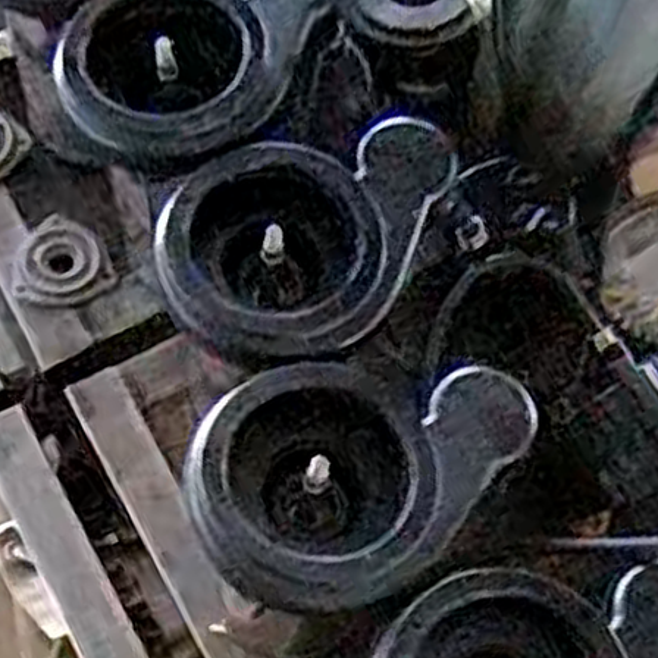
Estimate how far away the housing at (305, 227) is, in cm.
57.3
